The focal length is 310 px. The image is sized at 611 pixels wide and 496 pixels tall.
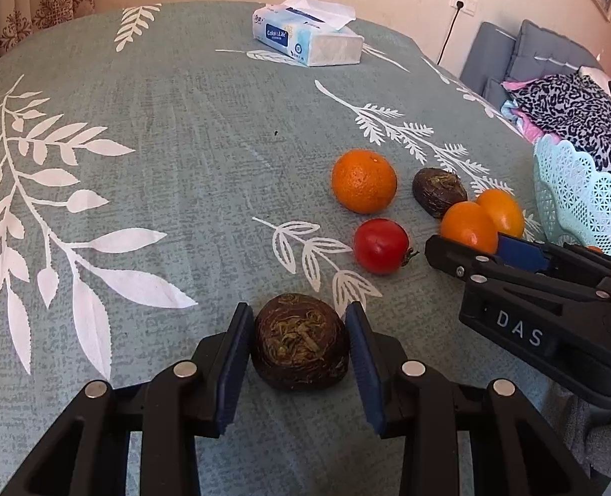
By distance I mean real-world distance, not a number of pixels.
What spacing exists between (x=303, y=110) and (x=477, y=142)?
0.199 metres

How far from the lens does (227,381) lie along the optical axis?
0.077 m

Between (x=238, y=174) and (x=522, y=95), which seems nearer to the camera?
(x=238, y=174)

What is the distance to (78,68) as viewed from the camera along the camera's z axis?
23.0cm

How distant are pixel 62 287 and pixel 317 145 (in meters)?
0.189

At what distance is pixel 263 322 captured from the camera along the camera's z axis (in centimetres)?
11.3

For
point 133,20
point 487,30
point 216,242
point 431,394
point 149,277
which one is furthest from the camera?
point 487,30

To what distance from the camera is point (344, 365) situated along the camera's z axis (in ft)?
0.359

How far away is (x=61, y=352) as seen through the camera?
96mm

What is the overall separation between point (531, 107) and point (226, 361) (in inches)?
64.06

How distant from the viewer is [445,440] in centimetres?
5.1

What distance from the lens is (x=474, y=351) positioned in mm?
141

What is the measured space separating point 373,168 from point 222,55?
242 millimetres

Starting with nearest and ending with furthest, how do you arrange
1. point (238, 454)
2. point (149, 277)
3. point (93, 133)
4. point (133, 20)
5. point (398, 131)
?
point (238, 454), point (149, 277), point (93, 133), point (398, 131), point (133, 20)

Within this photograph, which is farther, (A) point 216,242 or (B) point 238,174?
(B) point 238,174

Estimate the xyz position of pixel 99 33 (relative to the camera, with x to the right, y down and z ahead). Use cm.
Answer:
(-29.2, -30.1, 28.3)

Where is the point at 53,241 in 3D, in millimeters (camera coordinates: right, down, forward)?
(-135, -1, 125)

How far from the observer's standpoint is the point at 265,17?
1.005 feet

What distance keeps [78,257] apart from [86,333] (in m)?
0.042

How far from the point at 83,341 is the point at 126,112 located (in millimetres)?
183

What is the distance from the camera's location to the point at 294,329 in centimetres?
10.9

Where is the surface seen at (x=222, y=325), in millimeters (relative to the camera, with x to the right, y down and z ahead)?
(-35, 34, 126)

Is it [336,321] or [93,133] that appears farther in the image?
[93,133]
